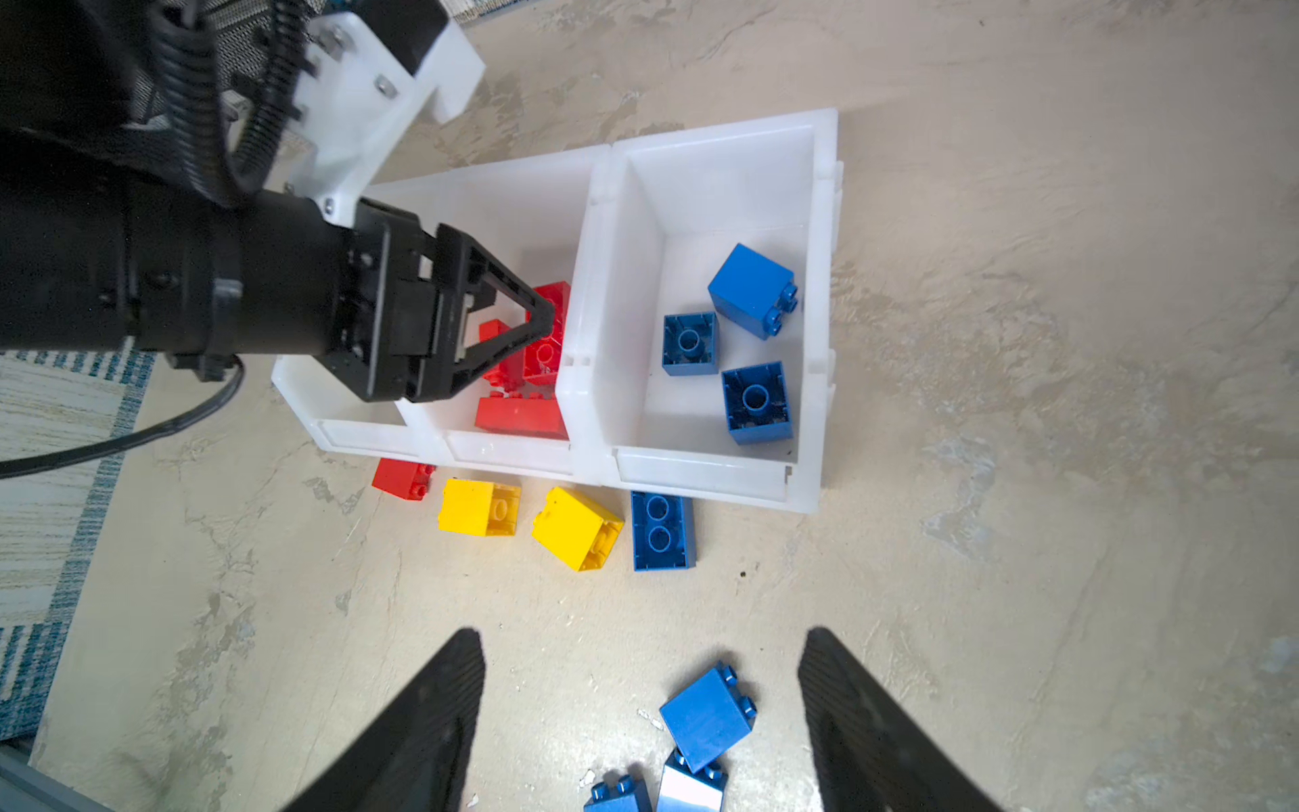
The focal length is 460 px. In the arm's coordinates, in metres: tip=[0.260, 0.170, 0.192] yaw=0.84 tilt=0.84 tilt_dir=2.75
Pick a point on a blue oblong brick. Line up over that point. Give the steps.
Blue oblong brick: pixel (658, 530)
Going straight down, the gripper lands at: (755, 602)
Error right in the image ~ -0.050 m
Error up in the image ~ 0.035 m
Image right, in the arm's axes = (cos(yaw), sin(yaw)) = (cos(0.84), sin(0.84)) = (0.667, 0.745)
Image up, in the arm's axes = (-sin(yaw), cos(yaw)) = (-0.745, 0.667)
Move = error right * image right + error up * image up = -0.050 * (0.667, 0.745) + 0.035 * (-0.745, 0.667) = (-0.059, -0.014) m
New position = tip + move = (0.260, 0.170) + (-0.059, -0.014) = (0.201, 0.156) m
Distance to move = sqrt((-0.059)**2 + (-0.014)**2) = 0.061 m
Already lined up (within 0.02 m)? 0.061 >= 0.02, so no
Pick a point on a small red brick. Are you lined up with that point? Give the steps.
Small red brick: pixel (403, 478)
Going straight down, the gripper lands at: (755, 602)
Error right in the image ~ -0.252 m
Error up in the image ~ 0.073 m
Image right, in the arm's axes = (cos(yaw), sin(yaw)) = (cos(0.84), sin(0.84)) = (0.667, 0.745)
Image up, in the arm's axes = (-sin(yaw), cos(yaw)) = (-0.745, 0.667)
Move = error right * image right + error up * image up = -0.252 * (0.667, 0.745) + 0.073 * (-0.745, 0.667) = (-0.222, -0.139) m
New position = tip + move = (0.260, 0.170) + (-0.222, -0.139) = (0.038, 0.031) m
Distance to move = sqrt((-0.222)**2 + (-0.139)**2) = 0.262 m
Lined up (within 0.02 m)? 0.262 >= 0.02, so no
